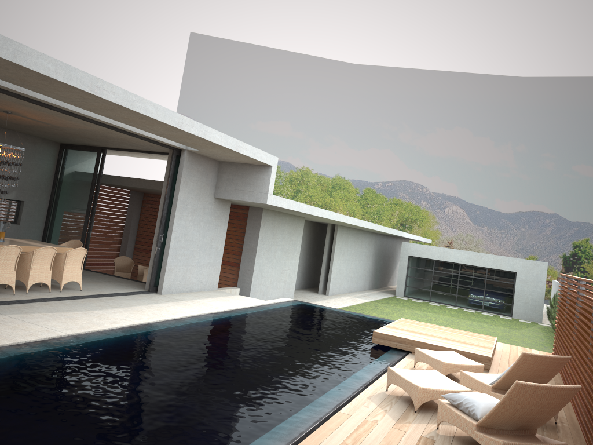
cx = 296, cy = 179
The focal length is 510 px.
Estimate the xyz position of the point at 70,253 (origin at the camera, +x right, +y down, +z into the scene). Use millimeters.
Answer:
(-4336, 1417, 9812)

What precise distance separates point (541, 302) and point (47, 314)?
22.1 metres

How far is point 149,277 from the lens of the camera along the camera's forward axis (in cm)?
1148

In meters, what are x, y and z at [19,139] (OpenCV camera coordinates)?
(-7.09, -1.03, 13.12)

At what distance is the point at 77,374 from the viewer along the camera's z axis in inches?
212

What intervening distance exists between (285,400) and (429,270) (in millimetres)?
21515

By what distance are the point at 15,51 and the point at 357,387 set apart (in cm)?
578

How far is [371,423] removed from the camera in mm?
5180

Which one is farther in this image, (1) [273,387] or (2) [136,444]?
(1) [273,387]

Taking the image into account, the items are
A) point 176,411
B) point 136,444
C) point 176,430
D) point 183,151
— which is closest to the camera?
point 136,444

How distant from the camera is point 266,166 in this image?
12.4m

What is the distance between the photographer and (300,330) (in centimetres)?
959

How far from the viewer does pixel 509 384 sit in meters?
6.19

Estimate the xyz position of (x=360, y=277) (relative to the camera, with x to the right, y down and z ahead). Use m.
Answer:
(3.18, 4.86, 25.45)

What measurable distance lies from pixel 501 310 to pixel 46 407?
77.1 ft

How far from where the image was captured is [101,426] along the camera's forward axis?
421 centimetres

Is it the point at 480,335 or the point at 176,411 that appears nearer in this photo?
the point at 176,411

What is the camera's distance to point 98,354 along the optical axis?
6.17 meters

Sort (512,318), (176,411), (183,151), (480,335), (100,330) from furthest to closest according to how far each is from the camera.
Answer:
(512,318)
(183,151)
(480,335)
(100,330)
(176,411)

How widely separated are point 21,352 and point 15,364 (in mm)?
437

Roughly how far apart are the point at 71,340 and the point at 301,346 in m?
3.47

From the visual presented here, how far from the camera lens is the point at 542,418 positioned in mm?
4733

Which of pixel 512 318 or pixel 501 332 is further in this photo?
pixel 512 318
